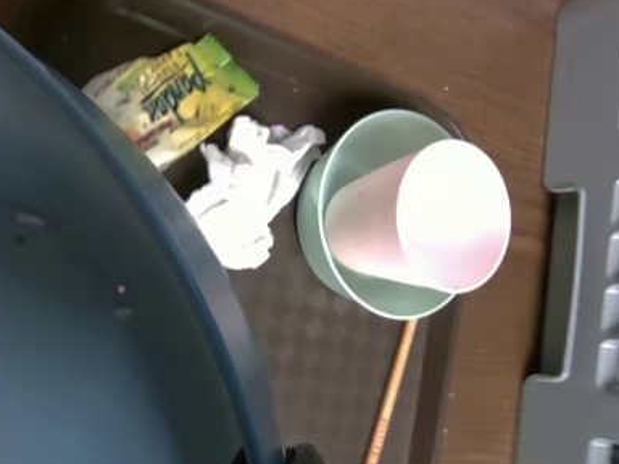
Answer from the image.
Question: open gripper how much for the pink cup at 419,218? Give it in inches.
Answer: 3.6 in

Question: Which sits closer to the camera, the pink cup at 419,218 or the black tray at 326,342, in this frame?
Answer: The pink cup

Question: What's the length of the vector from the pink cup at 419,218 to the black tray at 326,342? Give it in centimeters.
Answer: 10.8 cm

